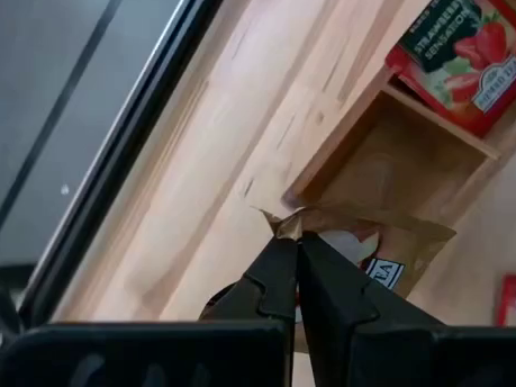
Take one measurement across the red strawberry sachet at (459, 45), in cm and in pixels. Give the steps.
True size ≈ 7.0 cm
Edge pixels: (423, 11), (515, 97)
Apparent size = √((515 - 423)² + (97 - 11)²) = 126 px
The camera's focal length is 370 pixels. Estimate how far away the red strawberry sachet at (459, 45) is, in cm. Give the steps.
Depth = focal length · true size / apparent size = 370 · 7.0 / 126 = 20.6 cm
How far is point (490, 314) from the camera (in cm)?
20.1
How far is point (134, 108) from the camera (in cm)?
30.1
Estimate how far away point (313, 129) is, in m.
0.258
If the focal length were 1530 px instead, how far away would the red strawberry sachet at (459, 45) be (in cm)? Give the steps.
Depth = focal length · true size / apparent size = 1530 · 7.0 / 126 = 85.0 cm
